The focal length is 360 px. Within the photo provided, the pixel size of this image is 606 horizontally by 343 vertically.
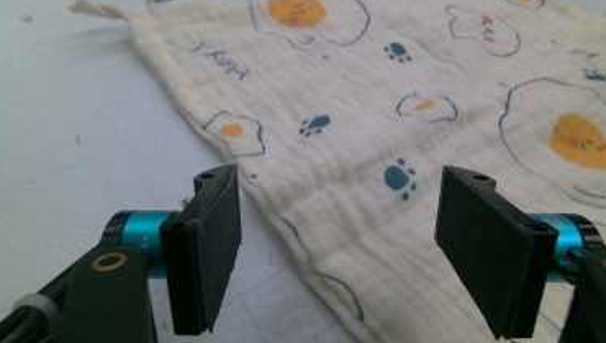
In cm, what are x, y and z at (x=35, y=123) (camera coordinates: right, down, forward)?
(-11.6, -2.1, 15.4)

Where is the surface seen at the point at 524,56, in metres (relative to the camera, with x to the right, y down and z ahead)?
(0.140, -0.072, 0.223)

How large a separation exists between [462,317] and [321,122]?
10.0 cm

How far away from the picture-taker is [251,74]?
187mm

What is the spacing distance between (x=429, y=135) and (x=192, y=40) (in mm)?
138

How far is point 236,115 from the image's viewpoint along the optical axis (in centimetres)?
16.8

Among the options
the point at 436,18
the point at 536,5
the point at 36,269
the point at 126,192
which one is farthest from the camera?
the point at 536,5

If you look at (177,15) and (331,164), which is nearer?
(331,164)

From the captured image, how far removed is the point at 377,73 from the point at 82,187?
0.501ft

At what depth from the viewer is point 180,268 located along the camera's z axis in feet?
0.220

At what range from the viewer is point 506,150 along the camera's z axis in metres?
0.172

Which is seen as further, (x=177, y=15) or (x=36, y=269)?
(x=177, y=15)

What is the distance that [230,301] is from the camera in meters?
0.117

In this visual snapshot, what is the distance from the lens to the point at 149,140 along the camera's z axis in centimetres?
15.4

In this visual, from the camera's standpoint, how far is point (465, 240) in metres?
0.086

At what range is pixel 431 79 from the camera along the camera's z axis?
199 millimetres

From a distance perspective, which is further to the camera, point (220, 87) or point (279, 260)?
point (220, 87)

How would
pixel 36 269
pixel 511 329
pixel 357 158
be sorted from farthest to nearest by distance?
pixel 357 158 > pixel 36 269 > pixel 511 329

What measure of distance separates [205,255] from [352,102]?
0.130 m

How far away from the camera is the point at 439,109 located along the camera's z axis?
0.606 feet

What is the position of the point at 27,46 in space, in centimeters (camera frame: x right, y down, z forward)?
(-14.2, -6.4, 18.3)

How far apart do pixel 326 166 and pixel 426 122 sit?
6.1 cm

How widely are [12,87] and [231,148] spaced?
10.9cm
